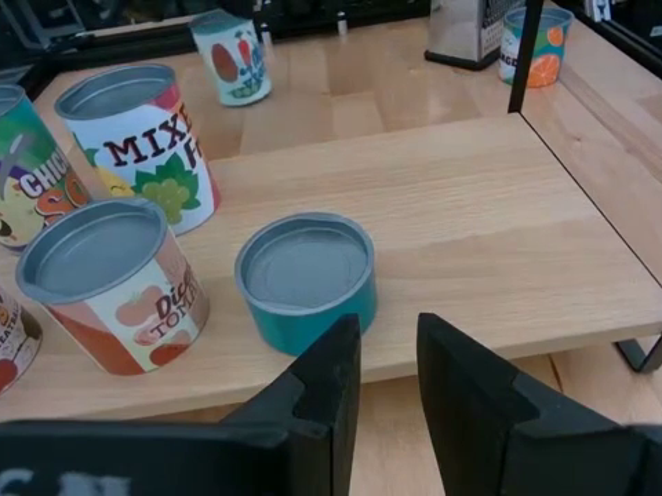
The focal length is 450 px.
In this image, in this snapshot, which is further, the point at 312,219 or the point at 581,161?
the point at 581,161

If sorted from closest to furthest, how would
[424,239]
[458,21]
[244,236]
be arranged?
[424,239] < [244,236] < [458,21]

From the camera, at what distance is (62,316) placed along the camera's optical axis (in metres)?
0.180

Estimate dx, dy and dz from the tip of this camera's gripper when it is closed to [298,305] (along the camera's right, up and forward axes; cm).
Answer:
(-2.7, -0.5, 8.6)

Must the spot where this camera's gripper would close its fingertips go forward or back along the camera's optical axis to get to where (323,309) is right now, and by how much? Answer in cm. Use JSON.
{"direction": "forward", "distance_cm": 7.3}

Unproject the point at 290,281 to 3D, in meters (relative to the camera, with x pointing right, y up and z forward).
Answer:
(-0.018, -0.016, 0.206)

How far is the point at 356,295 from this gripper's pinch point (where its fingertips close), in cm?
8.1

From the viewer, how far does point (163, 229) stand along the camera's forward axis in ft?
0.649

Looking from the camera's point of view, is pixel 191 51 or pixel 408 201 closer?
pixel 408 201

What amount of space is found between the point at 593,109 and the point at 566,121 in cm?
3.6

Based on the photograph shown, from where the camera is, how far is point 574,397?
221mm

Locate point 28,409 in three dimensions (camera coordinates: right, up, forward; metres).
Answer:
(-0.138, -0.074, 0.205)

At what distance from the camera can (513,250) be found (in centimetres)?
23.6

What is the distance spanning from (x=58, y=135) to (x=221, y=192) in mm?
311

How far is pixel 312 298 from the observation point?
0.196 metres

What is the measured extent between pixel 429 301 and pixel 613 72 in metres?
0.405

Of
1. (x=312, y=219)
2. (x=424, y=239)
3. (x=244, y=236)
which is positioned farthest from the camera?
(x=244, y=236)

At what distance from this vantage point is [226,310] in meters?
0.232

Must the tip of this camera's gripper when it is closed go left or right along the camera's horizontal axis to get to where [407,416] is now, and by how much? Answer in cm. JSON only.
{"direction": "right", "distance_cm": 2.6}

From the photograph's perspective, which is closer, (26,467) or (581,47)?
(26,467)

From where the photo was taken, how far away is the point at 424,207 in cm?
27.1

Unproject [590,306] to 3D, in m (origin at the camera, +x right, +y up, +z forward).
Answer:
(0.122, -0.028, 0.205)

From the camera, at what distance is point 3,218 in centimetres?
26.6

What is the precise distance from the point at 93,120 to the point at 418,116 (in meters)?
0.304

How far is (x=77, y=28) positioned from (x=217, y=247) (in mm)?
2747

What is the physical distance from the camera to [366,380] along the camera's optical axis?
20.0cm

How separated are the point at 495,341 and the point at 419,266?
0.057m
